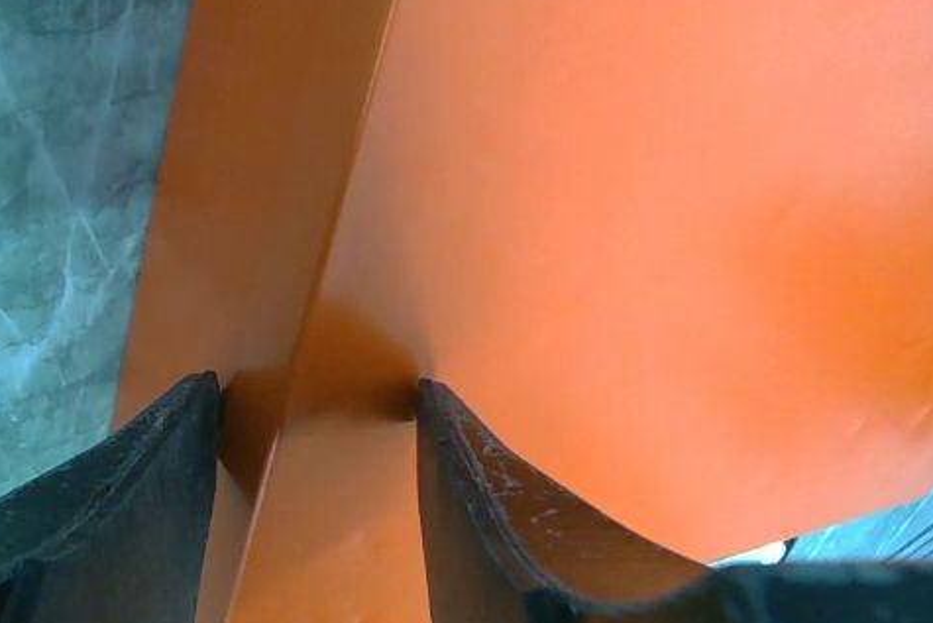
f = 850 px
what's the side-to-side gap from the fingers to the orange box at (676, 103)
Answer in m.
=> 0.063 meters right
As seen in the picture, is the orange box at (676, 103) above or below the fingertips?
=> above
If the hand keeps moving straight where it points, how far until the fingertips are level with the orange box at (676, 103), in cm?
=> 4.2 centimeters
